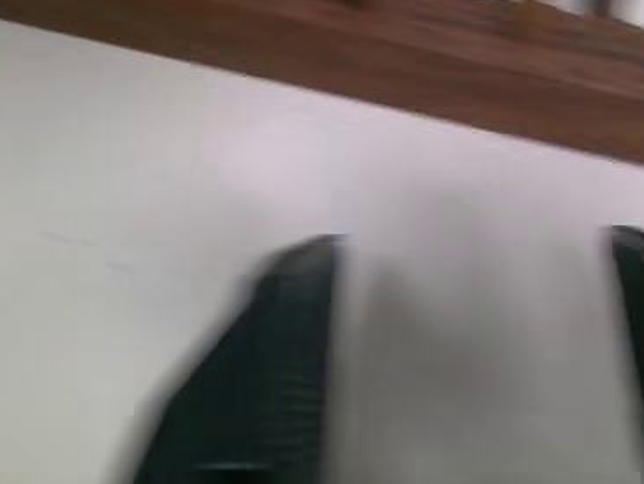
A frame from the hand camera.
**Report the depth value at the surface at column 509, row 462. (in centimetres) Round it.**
I'd say 10 centimetres.

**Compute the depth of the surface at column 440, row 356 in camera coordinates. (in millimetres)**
It's roughly 119 millimetres from the lens.

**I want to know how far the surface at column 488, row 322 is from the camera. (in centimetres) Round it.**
It's about 12 centimetres away.

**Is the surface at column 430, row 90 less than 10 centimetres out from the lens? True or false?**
false

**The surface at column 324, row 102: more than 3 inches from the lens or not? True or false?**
true

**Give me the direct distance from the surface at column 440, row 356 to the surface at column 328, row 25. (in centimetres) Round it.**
I get 7 centimetres.

